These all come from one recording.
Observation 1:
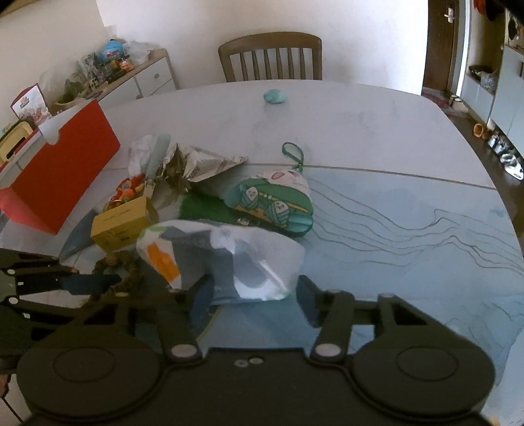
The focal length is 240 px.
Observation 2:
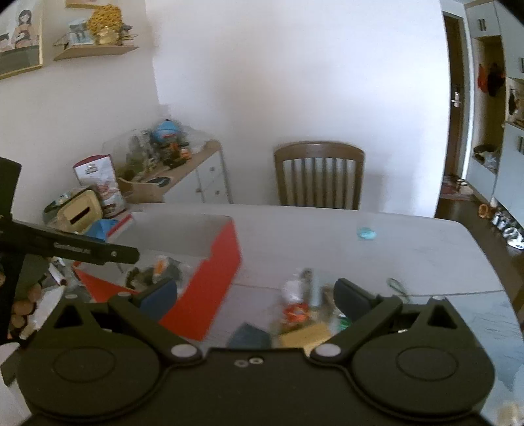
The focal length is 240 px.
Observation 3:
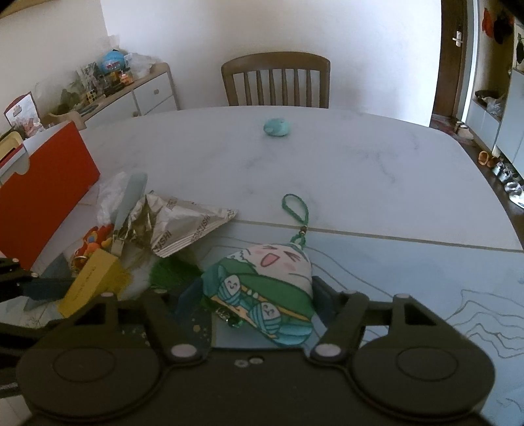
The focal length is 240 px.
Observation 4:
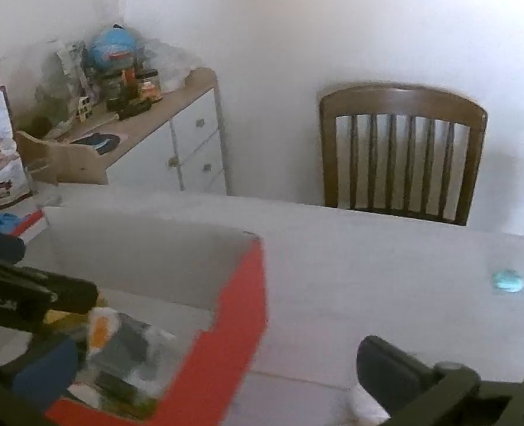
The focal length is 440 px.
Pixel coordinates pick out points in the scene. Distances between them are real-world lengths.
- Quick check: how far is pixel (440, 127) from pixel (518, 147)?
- 26.4 centimeters
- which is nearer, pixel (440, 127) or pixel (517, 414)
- pixel (517, 414)
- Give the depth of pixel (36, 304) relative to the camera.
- 15.7 centimeters
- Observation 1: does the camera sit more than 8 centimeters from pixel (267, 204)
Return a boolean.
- true
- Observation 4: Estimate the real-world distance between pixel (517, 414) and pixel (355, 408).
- 29.3 centimeters
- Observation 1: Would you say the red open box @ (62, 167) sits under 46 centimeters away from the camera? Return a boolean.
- true
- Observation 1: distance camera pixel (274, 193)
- 18.8 centimeters
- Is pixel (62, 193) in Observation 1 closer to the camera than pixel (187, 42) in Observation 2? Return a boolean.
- true
